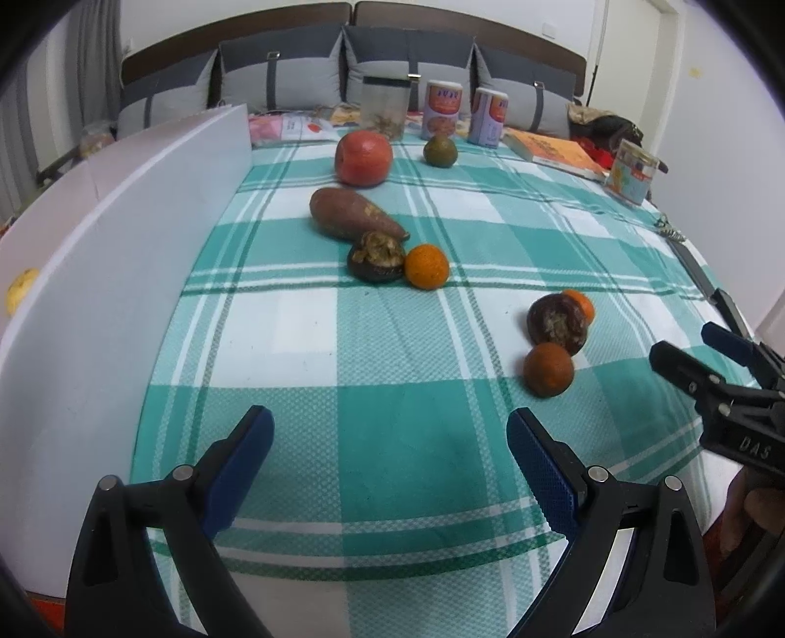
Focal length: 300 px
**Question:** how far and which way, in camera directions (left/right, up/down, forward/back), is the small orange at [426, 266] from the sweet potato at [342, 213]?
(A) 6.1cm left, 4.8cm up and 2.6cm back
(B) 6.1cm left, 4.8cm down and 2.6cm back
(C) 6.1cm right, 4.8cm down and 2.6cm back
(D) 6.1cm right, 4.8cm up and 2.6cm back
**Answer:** (C) 6.1cm right, 4.8cm down and 2.6cm back

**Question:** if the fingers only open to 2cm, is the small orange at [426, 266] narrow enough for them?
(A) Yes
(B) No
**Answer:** (B) No

